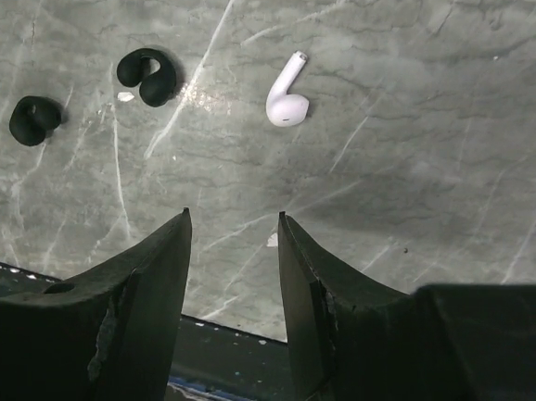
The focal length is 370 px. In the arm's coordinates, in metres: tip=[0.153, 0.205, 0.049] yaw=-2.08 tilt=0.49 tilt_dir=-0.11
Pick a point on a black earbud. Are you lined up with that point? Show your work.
Black earbud: at (158, 85)
Spot straight below the gripper: (252, 181)
Offset right in the picture ≈ -0.040 m
Offset up in the picture ≈ 0.049 m
Picture right, in the arm's axes = (cos(yaw), sin(yaw)) = (cos(-2.08), sin(-2.08)) = (-0.487, -0.873)
Picture up, in the arm's axes = (-sin(yaw), cos(yaw)) = (0.873, -0.487)
Move = offset right · picture right + offset up · picture up = -0.040 · (-0.487, -0.873) + 0.049 · (0.873, -0.487) = (0.062, 0.011) m
Goal = tip + move = (0.153, 0.205) + (0.062, 0.011) = (0.215, 0.216) m
Distance to move = √(0.062² + 0.011²) = 0.063 m
Lined up (within 0.02 m)? 0.063 ≥ 0.02, so no
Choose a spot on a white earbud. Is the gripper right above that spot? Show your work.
White earbud: at (286, 109)
Spot straight below the gripper: (252, 181)
Offset right in the picture ≈ 0.017 m
Offset up in the picture ≈ 0.040 m
Picture right, in the arm's axes = (cos(yaw), sin(yaw)) = (cos(-2.08), sin(-2.08)) = (-0.487, -0.873)
Picture up, in the arm's axes = (-sin(yaw), cos(yaw)) = (0.873, -0.487)
Move = offset right · picture right + offset up · picture up = 0.017 · (-0.487, -0.873) + 0.040 · (0.873, -0.487) = (0.027, -0.034) m
Goal = tip + move = (0.153, 0.205) + (0.027, -0.034) = (0.180, 0.171) m
Distance to move = √(0.027² + (-0.034)²) = 0.043 m
Lined up (within 0.02 m)? 0.043 ≥ 0.02, so no
